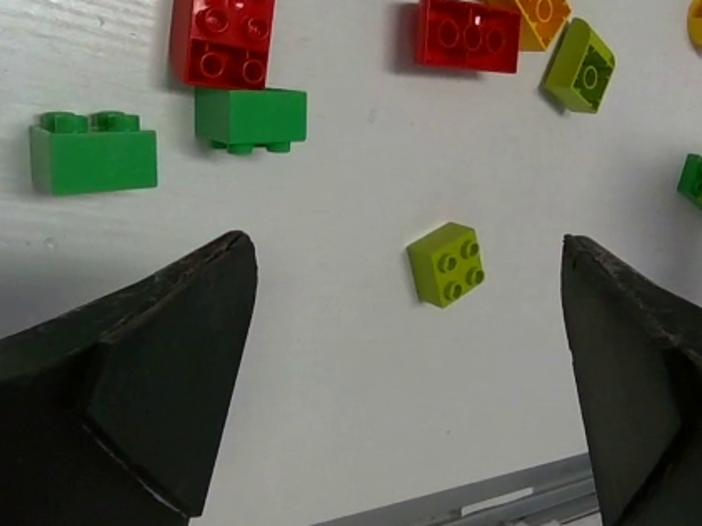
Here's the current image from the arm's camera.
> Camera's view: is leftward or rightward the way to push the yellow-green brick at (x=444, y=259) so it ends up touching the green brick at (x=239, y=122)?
Leftward.
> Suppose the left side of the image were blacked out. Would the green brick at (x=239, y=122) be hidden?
Yes.
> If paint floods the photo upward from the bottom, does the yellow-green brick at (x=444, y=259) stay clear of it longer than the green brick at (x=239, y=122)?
No.
